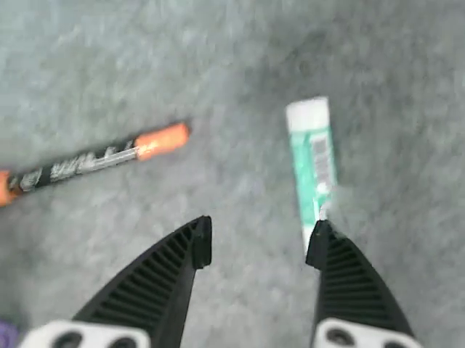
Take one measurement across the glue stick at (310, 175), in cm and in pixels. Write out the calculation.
Actual size ≈ 2.1 cm
Edges: (295, 177), (335, 172)
Size in pixels = sqrt((335 - 295)^2 + (177 - 172)^2) = 40 px
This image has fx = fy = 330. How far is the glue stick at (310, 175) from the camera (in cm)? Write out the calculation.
Distance from the camera = focal length * actual size / size in pixels = 330 * 2.1 / 40 = 17.3 cm
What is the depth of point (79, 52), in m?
0.181
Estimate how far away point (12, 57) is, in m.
0.182
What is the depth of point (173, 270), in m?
0.102
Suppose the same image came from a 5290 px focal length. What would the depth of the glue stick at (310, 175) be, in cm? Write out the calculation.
Distance from the camera = focal length * actual size / size in pixels = 5290 * 2.1 / 40 = 277.7 cm
